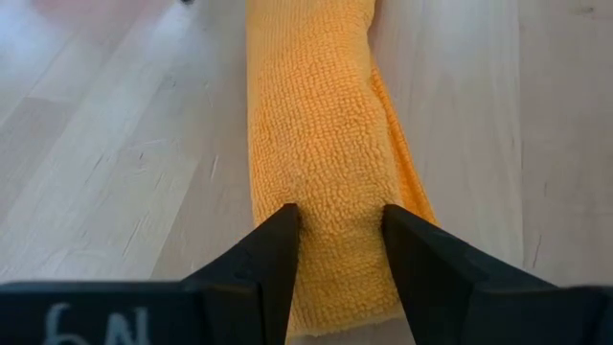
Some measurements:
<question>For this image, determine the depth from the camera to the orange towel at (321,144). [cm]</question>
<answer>11.7 cm.</answer>
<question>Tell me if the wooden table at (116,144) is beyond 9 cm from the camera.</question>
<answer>Yes.</answer>
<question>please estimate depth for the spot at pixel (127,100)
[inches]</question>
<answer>7.1 in.</answer>
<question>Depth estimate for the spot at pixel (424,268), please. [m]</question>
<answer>0.072 m.</answer>
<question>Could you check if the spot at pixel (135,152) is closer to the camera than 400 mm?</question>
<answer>Yes.</answer>
